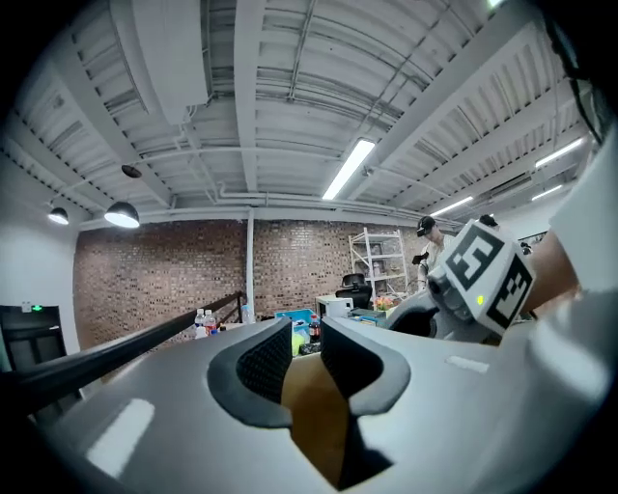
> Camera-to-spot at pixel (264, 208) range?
2.84 m
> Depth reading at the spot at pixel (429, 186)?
2.20 m
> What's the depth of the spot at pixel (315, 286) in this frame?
2.83 m
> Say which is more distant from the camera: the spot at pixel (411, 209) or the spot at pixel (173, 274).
the spot at pixel (411, 209)
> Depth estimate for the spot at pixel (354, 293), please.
1.86 m
